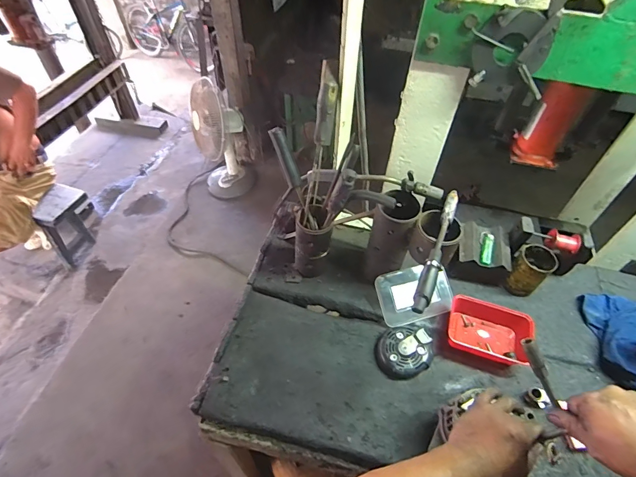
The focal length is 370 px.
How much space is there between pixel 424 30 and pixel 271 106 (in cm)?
166.3

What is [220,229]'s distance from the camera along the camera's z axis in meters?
2.278

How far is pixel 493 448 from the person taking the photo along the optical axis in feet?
1.638

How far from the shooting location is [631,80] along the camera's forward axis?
0.698m

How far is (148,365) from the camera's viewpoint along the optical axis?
1570 mm

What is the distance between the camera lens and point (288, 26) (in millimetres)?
2470

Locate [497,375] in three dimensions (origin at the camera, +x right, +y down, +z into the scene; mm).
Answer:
(379, 288, 752)

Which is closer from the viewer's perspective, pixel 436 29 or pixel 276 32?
pixel 436 29

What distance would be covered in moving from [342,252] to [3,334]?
7.379ft

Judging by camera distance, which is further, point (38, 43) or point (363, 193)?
point (38, 43)

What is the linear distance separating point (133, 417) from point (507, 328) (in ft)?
4.638

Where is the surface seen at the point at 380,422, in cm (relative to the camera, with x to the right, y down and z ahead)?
(12.2, 35.3, 69.7)

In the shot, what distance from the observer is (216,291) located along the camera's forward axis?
1926 millimetres

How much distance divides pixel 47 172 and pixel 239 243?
3.467 ft

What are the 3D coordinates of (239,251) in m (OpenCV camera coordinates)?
(-0.451, 0.078, 2.151)

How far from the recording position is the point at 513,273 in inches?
32.96

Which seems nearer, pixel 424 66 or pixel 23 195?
pixel 424 66

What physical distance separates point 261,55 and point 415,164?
149.0 centimetres

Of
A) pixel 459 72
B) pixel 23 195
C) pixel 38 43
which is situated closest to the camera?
pixel 459 72

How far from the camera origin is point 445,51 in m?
0.750

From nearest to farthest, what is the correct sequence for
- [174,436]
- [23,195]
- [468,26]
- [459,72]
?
[468,26]
[459,72]
[174,436]
[23,195]

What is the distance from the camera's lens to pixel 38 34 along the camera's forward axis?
6.953 ft

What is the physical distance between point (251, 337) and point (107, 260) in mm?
1888
